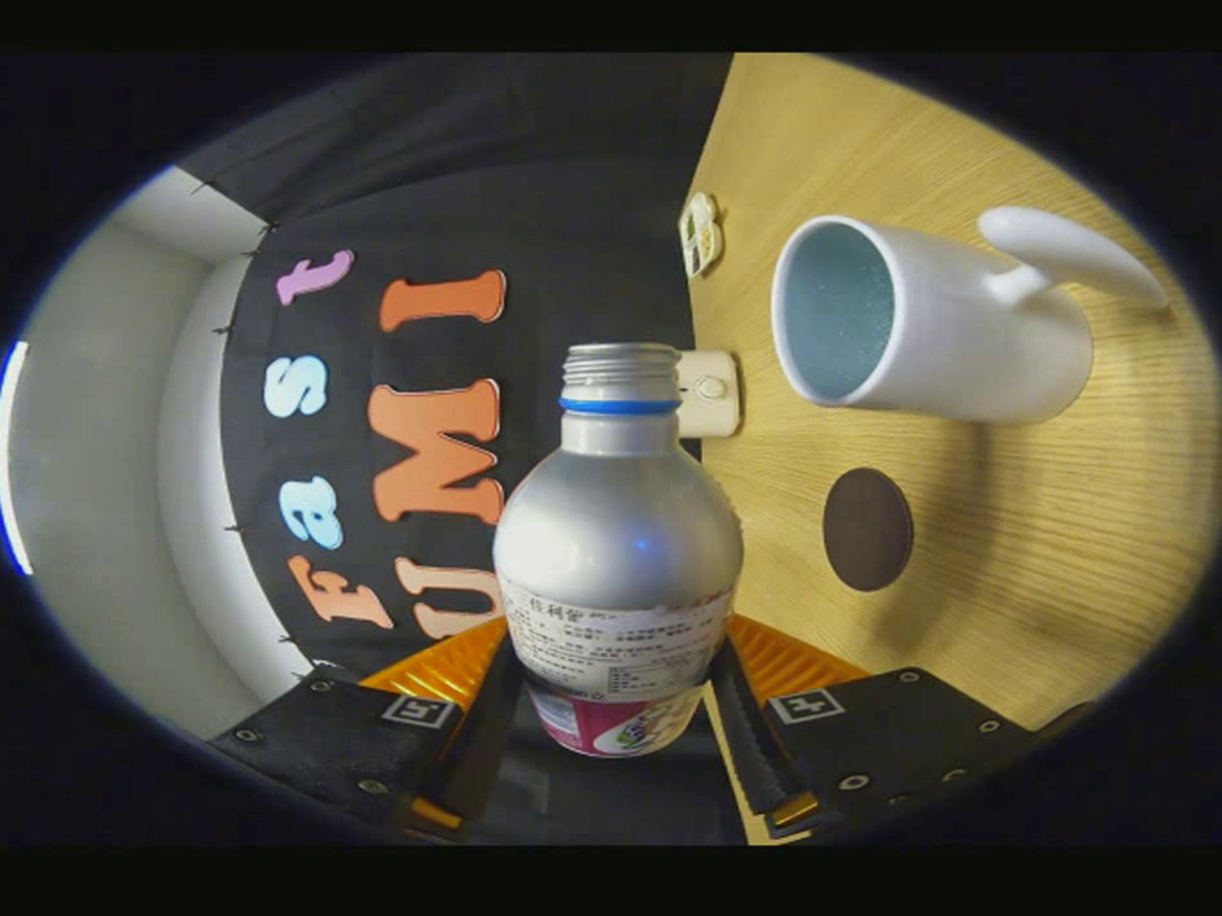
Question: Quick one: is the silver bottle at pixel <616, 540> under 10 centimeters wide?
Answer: Yep.

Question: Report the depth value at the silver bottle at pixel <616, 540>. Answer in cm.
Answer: 9 centimeters.

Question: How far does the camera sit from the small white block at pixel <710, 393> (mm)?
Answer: 432 millimeters.

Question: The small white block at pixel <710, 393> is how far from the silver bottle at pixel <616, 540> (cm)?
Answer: 38 centimeters.

